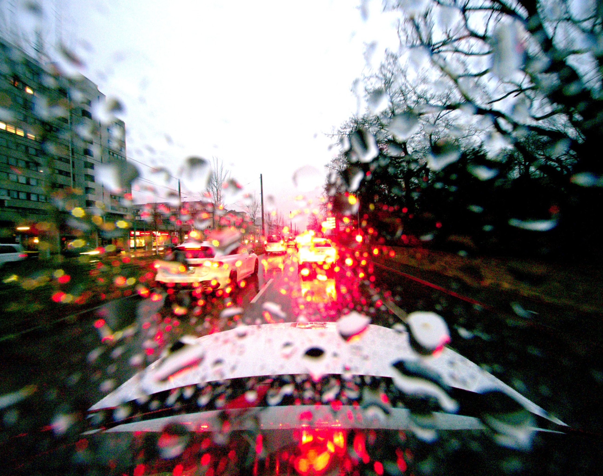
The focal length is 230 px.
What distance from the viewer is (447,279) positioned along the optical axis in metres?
7.18

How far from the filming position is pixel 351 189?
985 inches

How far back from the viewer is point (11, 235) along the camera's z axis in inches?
1306

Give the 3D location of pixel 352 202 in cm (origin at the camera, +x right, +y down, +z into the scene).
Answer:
(529, -386, 2555)

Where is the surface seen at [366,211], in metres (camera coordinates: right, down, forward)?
(4.88, -1.98, 18.13)

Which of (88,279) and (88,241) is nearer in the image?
(88,279)

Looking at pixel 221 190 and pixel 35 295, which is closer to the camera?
pixel 35 295

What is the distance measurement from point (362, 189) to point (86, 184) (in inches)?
2375

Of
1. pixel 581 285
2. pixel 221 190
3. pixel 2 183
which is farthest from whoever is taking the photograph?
pixel 2 183

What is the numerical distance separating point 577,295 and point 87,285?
1238 centimetres

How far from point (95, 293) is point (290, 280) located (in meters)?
6.30

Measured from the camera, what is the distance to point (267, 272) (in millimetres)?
20272

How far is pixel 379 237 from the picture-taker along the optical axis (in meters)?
17.9

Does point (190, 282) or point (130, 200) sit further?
point (130, 200)

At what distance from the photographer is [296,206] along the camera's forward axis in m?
46.8

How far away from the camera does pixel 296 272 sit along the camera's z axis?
32.7 ft

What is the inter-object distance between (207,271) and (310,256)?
5.40m

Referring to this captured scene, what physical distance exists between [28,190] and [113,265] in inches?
1845

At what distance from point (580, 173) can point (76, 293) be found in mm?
15203

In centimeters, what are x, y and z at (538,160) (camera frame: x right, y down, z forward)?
(705, -228, 684)

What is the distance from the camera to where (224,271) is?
5724 mm

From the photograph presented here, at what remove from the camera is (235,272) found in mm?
6544

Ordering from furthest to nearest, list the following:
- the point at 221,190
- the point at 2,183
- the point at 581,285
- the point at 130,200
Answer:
1. the point at 130,200
2. the point at 2,183
3. the point at 221,190
4. the point at 581,285
